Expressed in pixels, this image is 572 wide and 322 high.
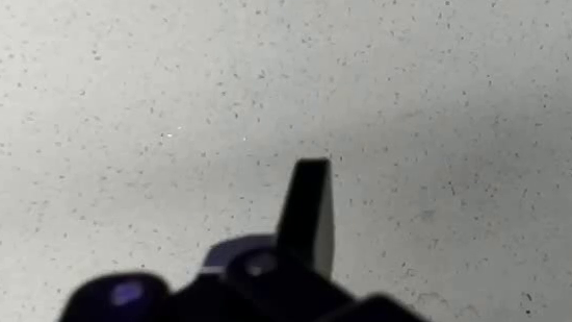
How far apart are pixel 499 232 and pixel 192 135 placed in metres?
0.220

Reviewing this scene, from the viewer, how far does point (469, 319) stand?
539 millimetres

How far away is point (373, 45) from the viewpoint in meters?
0.485

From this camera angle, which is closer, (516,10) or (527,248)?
(516,10)

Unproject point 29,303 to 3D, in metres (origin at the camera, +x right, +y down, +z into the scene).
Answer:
(-0.161, 0.090, 0.523)

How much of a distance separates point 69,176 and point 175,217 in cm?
7.0

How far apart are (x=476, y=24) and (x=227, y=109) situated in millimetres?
172

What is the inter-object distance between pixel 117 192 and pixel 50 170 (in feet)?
0.137

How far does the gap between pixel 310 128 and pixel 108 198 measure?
5.30 inches

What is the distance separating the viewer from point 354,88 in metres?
0.492

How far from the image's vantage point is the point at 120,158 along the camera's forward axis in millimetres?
500

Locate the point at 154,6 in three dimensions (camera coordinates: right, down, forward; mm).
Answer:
(-79, -95, 475)

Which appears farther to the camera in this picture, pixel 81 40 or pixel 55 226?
pixel 55 226

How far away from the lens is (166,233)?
514mm

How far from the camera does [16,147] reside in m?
0.495

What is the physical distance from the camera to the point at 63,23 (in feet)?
1.561

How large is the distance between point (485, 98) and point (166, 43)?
0.686 feet

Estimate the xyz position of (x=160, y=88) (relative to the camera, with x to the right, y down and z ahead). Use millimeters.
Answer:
(-77, -46, 488)

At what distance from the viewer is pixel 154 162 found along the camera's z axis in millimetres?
501

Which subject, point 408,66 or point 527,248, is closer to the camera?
point 408,66

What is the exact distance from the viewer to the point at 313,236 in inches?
5.18
